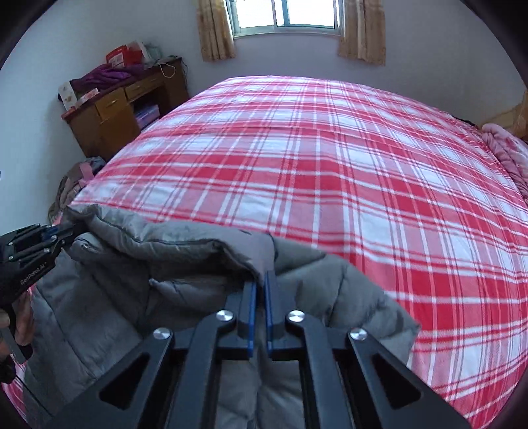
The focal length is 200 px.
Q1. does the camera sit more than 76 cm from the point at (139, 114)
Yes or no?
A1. Yes

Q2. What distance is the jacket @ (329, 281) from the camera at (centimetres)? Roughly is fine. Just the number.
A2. 15

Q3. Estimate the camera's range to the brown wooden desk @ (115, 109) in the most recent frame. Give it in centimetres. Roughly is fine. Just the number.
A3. 100

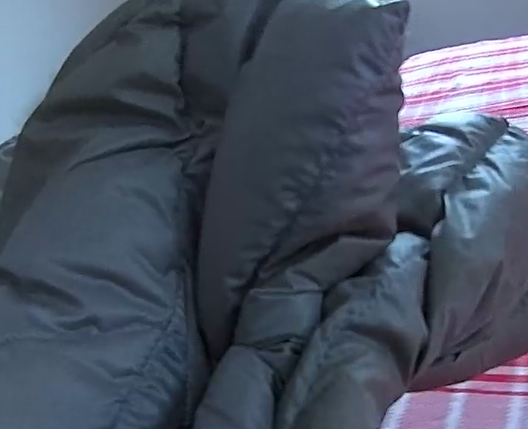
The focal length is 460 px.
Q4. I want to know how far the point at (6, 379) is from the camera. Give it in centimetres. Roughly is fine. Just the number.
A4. 10

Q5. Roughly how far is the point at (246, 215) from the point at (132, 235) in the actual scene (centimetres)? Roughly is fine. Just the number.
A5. 3

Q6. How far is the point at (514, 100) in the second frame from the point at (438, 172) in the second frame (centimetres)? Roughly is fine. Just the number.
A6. 64

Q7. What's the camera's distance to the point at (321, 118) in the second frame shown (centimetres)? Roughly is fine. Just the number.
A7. 11

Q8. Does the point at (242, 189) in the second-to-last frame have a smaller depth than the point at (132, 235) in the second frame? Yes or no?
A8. No

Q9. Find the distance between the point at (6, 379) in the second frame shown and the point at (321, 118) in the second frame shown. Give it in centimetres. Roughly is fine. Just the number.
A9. 10

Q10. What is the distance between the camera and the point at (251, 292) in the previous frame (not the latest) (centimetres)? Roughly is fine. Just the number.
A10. 11

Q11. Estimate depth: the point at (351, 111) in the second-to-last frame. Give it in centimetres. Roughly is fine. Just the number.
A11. 46

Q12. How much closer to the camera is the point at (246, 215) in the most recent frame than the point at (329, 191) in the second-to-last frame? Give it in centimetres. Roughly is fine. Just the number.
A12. 15

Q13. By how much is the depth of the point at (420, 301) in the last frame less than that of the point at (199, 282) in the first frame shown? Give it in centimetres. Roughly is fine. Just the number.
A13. 4

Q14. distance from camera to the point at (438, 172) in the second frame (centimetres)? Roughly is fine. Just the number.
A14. 13

